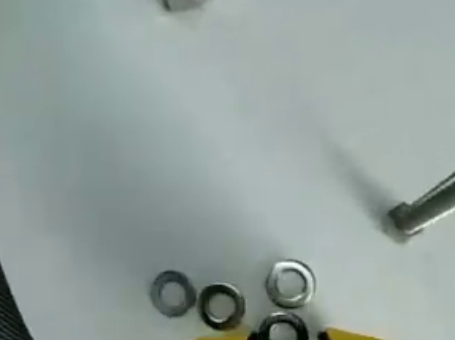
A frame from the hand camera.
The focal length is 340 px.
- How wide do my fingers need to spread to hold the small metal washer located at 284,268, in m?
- Roughly 0.019 metres.
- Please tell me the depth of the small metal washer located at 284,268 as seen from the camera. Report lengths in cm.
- Roughly 12.8 centimetres.
